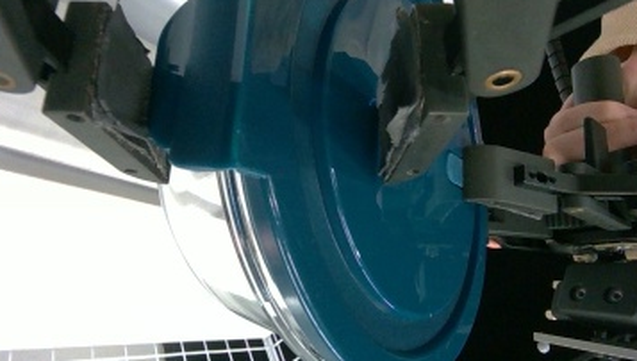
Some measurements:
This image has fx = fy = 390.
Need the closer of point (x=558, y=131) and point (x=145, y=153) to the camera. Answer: point (x=145, y=153)
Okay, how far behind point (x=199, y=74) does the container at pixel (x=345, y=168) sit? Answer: 2.0 cm
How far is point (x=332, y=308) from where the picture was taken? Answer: 8.4 cm
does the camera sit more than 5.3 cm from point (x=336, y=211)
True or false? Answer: true
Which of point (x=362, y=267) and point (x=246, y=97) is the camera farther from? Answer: point (x=362, y=267)
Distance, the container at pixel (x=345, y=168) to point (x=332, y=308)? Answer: 3.0 cm
